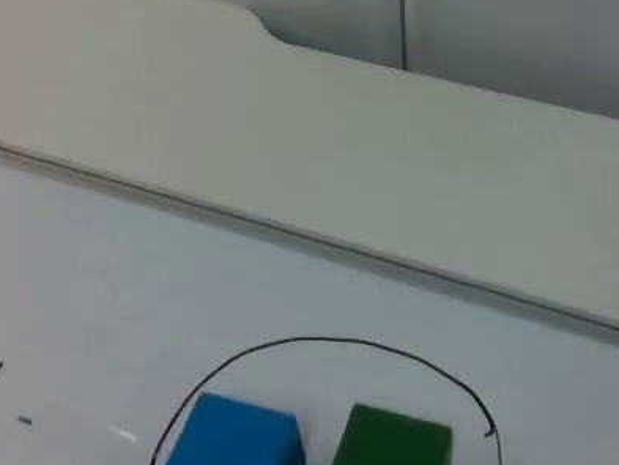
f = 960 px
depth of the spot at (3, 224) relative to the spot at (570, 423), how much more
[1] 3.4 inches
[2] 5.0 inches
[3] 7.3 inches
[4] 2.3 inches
2
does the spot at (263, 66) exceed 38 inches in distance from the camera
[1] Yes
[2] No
2
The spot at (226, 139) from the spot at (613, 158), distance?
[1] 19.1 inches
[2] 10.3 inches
2
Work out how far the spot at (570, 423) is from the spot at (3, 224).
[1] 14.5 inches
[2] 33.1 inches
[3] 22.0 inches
1
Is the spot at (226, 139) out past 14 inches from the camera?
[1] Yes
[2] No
1
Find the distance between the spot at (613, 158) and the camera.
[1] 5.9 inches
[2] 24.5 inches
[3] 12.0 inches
2
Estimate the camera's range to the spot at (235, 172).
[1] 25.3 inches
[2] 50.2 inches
1
